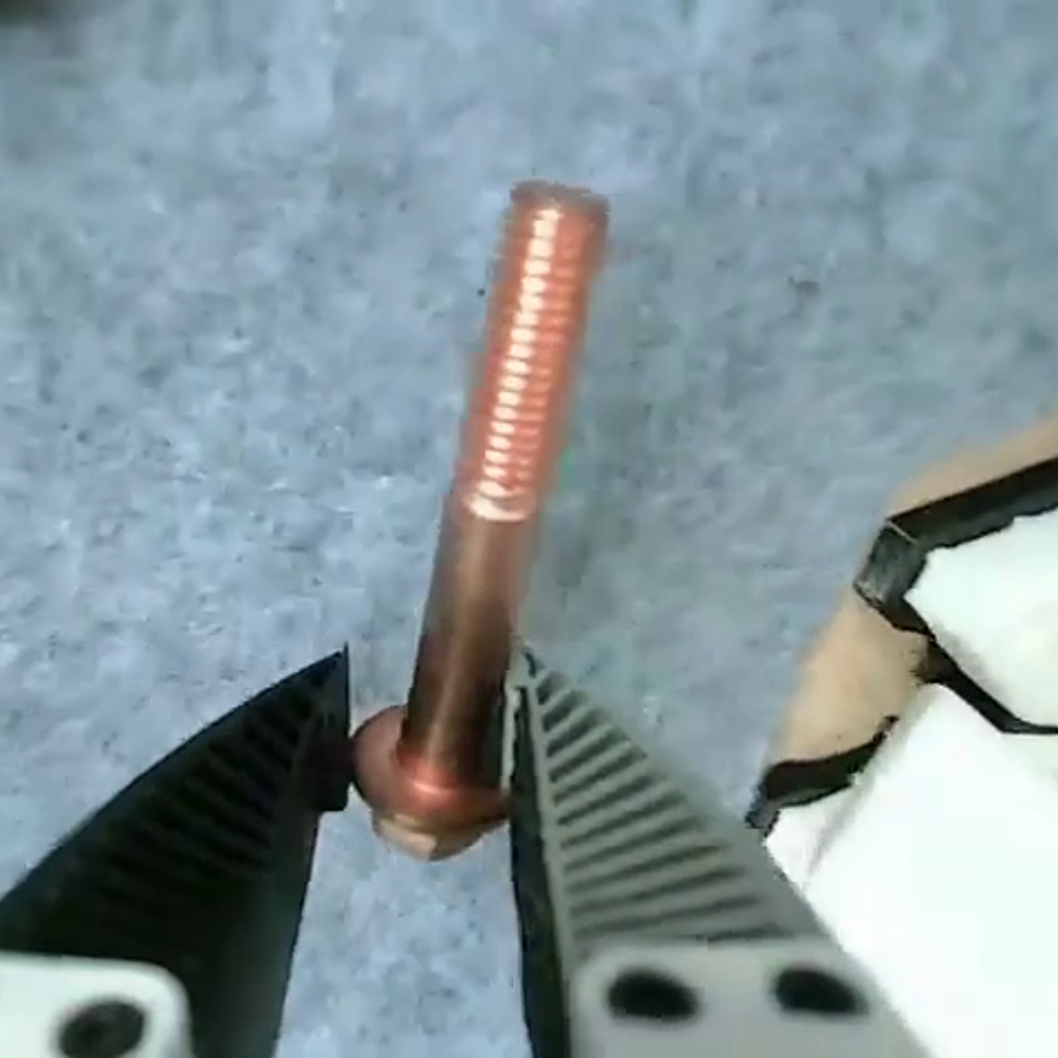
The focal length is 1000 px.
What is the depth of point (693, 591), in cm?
15.0
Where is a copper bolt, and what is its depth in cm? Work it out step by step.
Pixel: (426, 754)
Edge pixels: (415, 854), (535, 183)
Size in the image = √((535 − 415)² + (854 − 183)²) = 682 px
Real size ≈ 7.4 cm
Distance from the camera = focal length × real size ÷ size in the image = 1000 × 7.4 ÷ 682 = 10.9 cm
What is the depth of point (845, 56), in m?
0.114
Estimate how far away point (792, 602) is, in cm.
15.6
